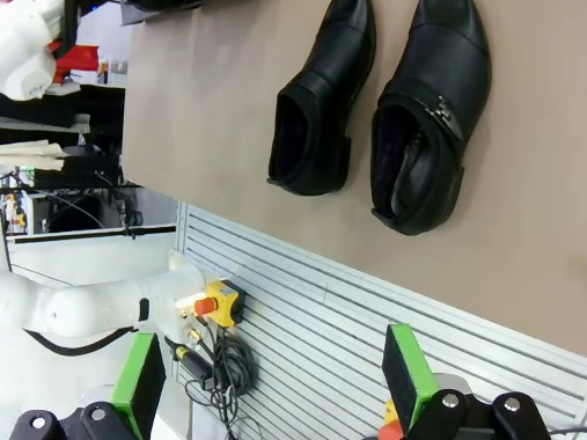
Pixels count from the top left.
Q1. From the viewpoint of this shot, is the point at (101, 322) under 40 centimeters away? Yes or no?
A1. No.

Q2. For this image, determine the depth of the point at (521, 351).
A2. The point at (521, 351) sits about 49.9 centimeters away.

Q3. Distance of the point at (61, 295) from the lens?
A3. The point at (61, 295) sits about 74.5 centimeters away.

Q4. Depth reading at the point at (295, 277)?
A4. I'd estimate 80.0 centimeters.

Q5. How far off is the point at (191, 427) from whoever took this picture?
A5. Estimated at 119.3 centimeters.

